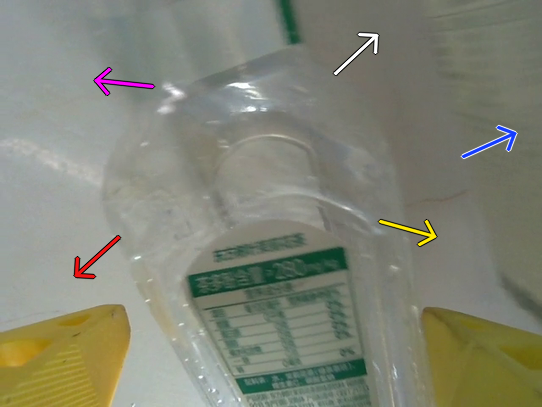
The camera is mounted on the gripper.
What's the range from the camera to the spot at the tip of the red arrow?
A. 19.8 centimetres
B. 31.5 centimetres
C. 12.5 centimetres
C
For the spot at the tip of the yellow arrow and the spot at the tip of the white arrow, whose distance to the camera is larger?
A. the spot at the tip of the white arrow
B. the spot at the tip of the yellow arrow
B
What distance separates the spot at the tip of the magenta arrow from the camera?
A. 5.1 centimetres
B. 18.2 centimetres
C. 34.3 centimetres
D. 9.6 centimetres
D
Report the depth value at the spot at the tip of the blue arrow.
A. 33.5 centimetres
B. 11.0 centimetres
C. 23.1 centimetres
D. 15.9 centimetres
B
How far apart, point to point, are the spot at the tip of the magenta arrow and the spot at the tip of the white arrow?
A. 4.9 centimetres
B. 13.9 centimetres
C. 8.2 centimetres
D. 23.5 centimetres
C
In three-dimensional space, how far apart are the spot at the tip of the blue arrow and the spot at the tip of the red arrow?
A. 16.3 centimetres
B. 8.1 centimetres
A
